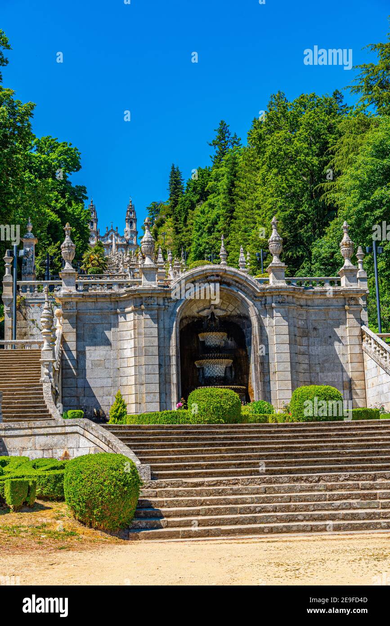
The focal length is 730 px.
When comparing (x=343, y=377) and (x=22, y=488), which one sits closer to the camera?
(x=22, y=488)

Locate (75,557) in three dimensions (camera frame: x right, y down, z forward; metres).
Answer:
(-2.15, 4.38, 13.14)

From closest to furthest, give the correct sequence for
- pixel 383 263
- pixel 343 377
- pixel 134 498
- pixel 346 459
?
pixel 134 498 < pixel 346 459 < pixel 343 377 < pixel 383 263

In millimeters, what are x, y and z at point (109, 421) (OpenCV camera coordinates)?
(-3430, 4318, 29234)

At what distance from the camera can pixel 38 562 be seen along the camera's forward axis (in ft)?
41.0

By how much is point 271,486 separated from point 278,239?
55.3ft

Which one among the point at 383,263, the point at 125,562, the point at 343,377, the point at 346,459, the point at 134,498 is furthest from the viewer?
the point at 383,263

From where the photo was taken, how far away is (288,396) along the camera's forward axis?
30.5 m

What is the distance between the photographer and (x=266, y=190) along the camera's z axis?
56.8 m

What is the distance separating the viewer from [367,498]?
17234mm

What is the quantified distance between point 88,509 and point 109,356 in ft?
53.2

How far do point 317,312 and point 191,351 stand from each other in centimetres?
609

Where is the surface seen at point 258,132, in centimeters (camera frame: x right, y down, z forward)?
(531, -1501, 6088)

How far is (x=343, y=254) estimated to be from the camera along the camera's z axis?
108 ft

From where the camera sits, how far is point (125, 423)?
2592 cm

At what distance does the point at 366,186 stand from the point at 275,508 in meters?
28.0

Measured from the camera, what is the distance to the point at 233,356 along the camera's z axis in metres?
33.6

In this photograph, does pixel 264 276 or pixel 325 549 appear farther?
pixel 264 276

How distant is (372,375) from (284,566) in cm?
1997

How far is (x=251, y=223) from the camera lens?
195ft

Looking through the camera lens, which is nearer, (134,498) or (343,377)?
(134,498)

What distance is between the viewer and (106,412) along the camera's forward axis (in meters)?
30.4

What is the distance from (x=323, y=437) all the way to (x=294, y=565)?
33.5ft
